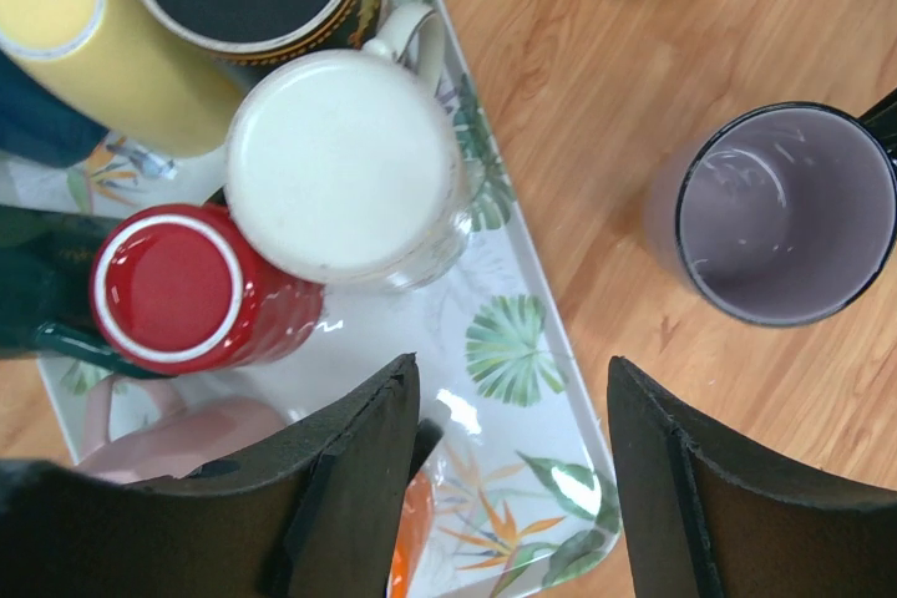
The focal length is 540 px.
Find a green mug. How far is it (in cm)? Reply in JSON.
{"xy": [39, 246], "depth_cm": 25.1}
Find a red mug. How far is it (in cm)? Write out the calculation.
Pixel: (201, 310)
Edges: (114, 232), (271, 360)
Span in pixels = √((271 − 114)² + (360 − 232)²) = 203 px
Real span ≈ 9.8 cm
Depth = focal length × real span / span in pixels = 540 × 9.8 / 203 = 26.1 cm
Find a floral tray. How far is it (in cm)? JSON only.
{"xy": [520, 470], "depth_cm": 34.2}
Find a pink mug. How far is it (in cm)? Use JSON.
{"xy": [189, 439], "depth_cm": 26.3}
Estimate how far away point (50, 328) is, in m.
0.254
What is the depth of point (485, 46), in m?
0.348
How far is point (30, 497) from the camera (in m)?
0.033
